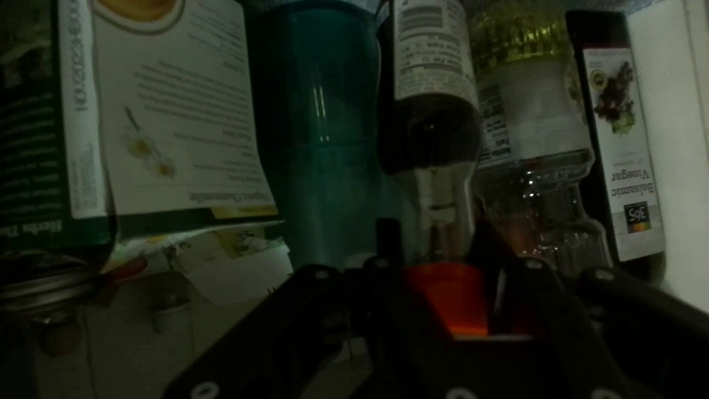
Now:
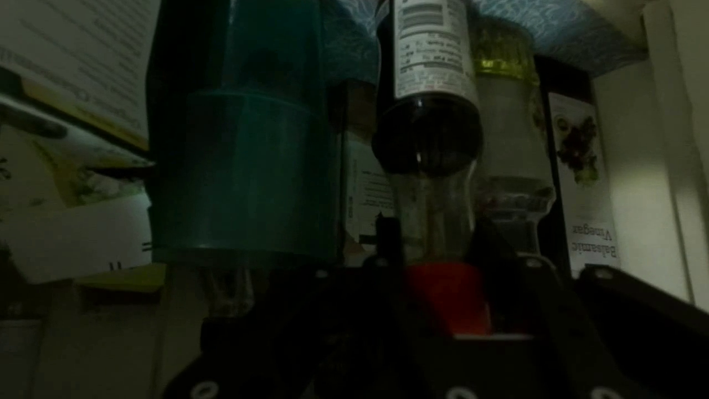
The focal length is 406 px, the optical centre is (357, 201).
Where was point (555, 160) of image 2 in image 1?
[592, 119]
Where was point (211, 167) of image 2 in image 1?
[320, 211]
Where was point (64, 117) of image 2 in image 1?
[236, 221]
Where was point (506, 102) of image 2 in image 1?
[543, 84]
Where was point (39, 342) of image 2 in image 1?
[190, 317]
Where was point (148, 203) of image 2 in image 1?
[287, 250]
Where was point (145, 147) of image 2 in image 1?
[276, 212]
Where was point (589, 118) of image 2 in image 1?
[625, 64]
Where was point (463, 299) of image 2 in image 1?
moved
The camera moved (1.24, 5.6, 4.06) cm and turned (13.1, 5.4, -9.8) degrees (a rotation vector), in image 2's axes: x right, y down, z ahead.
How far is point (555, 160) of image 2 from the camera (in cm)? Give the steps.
Match in image 1: (592, 119)
Lens distortion: small
Corrected for the turn = (592, 119) rotated by (-13.1, -5.4, 9.8) degrees = (544, 250)
Parallax in y = 250 − 160 = 90 px
Pixels from centre = 250 − 201 = 49 px
Depth = (focal length × move down − pixels from centre × move ahead) / parallax = (406 × 5.6 − 49 × 4.06) / 90 = (2273.6 − 198.94) / 90 = 2074.66 / 90 = 23.1 cm
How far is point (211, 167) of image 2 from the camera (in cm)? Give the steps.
Match in image 1: (320, 211)
Lens distortion: small
Corrected for the turn = (320, 211) rotated by (-13.1, -5.4, 9.8) degrees = (270, 296)
Parallax in y = 296 − 167 = 129 px
Pixels from centre = 296 − 201 = 95 px
Depth = (focal length × move down − pixels from centre × move ahead) / parallax = (406 × 5.6 − 95 × 4.06) / 129 = (2273.6 − 385.7) / 129 = 1887.9 / 129 = 14.6 cm
